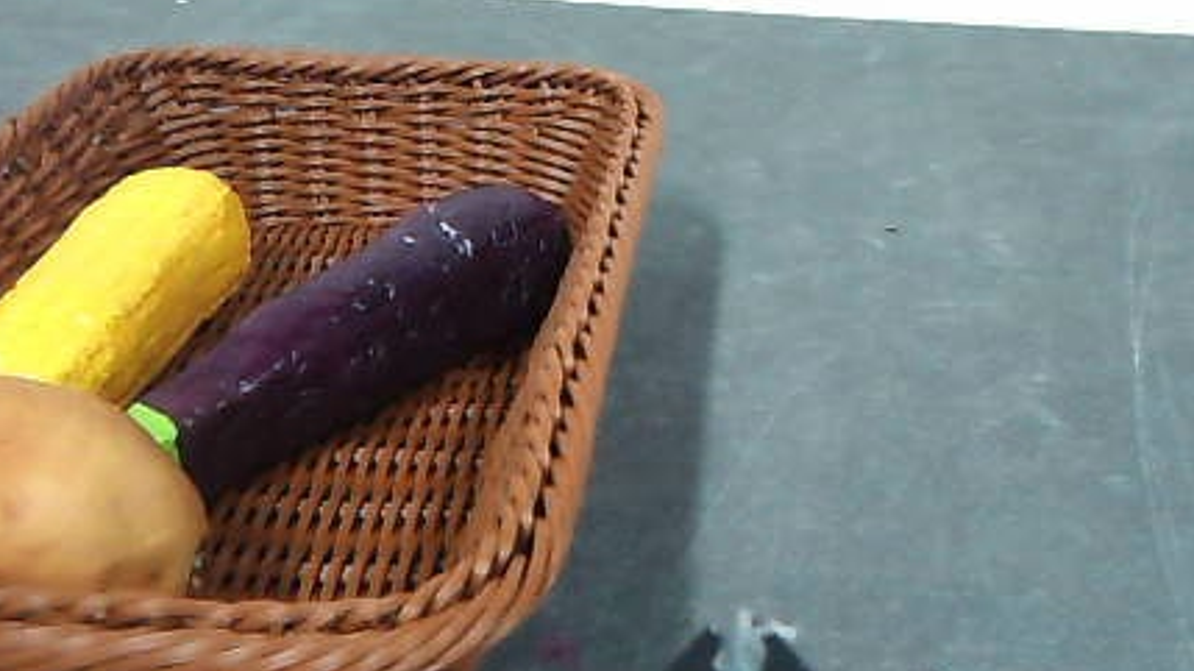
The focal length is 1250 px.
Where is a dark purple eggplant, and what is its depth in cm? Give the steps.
Location: (354, 335)
Endpoints: (331, 264), (398, 399)
Apparent span = √((398 − 331)² + (399 − 264)²) = 151 px
Actual span ≈ 4.0 cm
Depth = focal length × actual span / apparent span = 1250 × 4.0 / 151 = 33.1 cm
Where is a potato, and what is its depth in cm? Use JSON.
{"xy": [6, 485], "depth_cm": 23.3}
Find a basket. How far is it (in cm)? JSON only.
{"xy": [494, 544], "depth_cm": 22.6}
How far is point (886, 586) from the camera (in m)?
0.32
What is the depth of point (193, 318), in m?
0.35
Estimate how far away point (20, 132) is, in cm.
37.6
